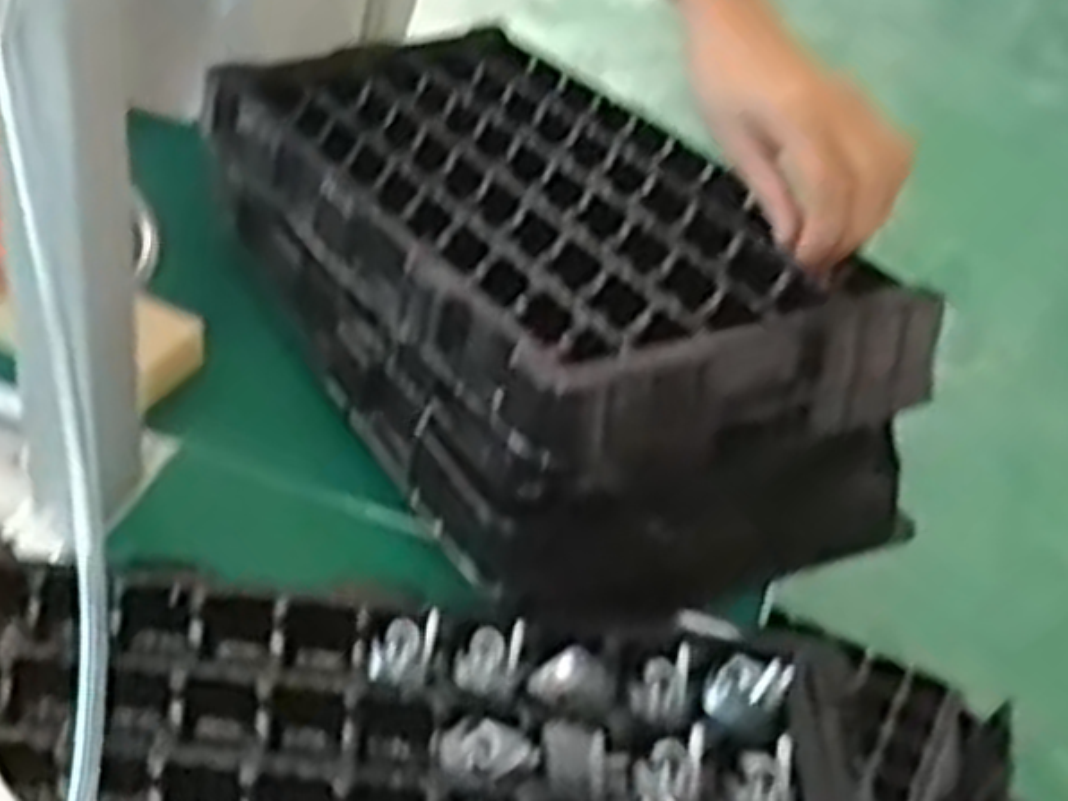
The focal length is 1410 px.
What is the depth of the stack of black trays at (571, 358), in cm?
70.9
